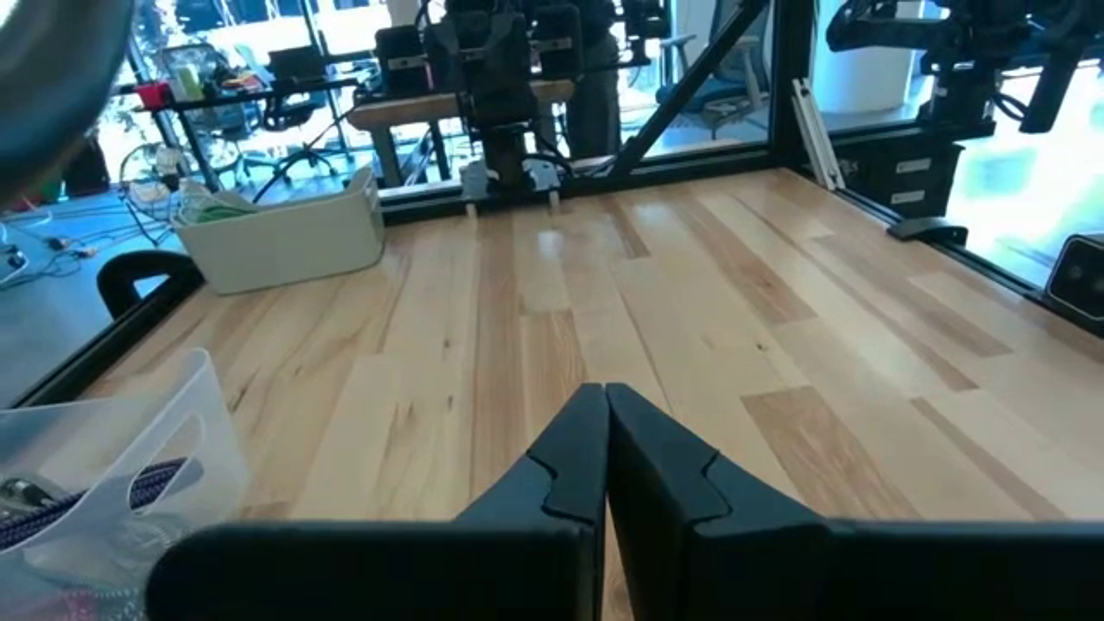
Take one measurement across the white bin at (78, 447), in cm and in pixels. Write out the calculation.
Actual size ≈ 12.6 cm
Edge pixels: (35, 484), (245, 484)
Size in the image = 245 - 35 = 210 px
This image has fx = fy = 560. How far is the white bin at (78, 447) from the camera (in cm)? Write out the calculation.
Distance = focal length × actual size / size in the image = 560 × 12.6 / 210 = 33.6 cm
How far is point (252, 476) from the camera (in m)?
0.341
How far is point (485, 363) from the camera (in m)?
0.418
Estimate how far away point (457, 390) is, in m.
0.393
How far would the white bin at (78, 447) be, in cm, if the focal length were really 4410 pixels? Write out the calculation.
Distance = focal length × actual size / size in the image = 4410 × 12.6 / 210 = 264.6 cm
